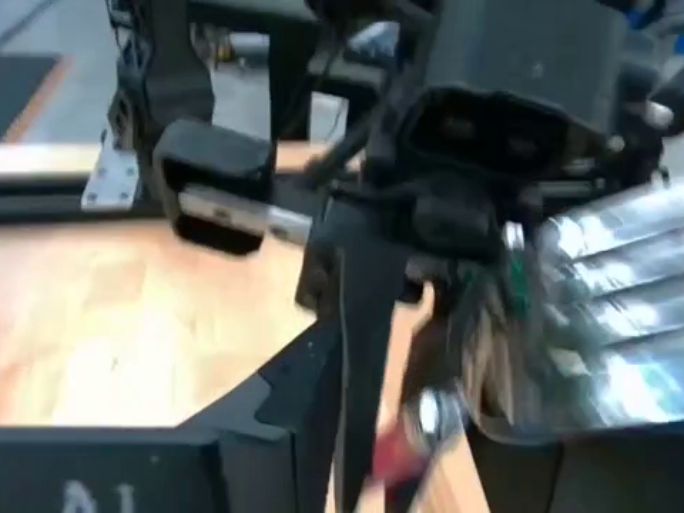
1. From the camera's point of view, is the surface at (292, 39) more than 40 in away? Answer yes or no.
No.
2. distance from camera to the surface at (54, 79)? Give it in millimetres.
Its depth is about 2897 mm.
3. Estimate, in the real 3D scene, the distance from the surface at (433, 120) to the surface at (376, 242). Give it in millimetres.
The distance is about 40 mm.
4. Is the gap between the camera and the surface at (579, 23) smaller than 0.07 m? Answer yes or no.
No.
